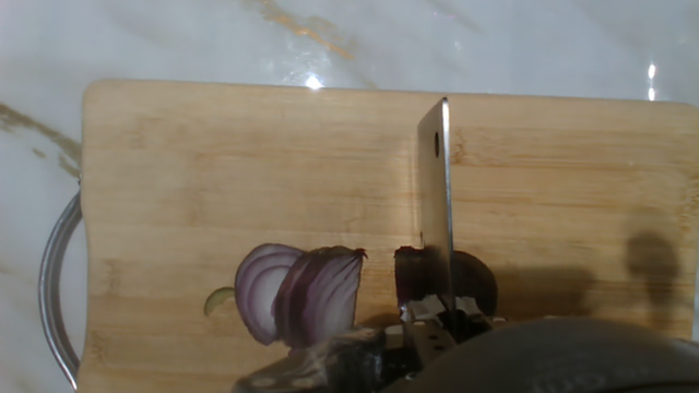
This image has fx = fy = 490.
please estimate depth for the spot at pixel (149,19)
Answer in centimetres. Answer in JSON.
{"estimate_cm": 28.6}
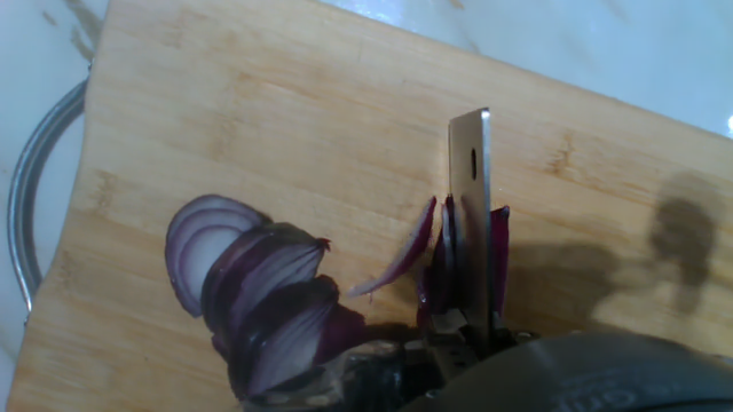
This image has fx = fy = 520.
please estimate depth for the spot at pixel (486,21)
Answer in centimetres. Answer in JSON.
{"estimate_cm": 23.7}
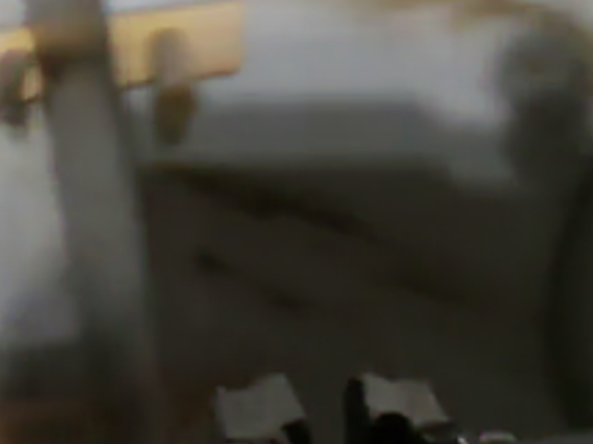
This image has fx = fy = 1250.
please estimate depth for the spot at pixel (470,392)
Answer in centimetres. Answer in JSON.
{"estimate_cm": 40.1}
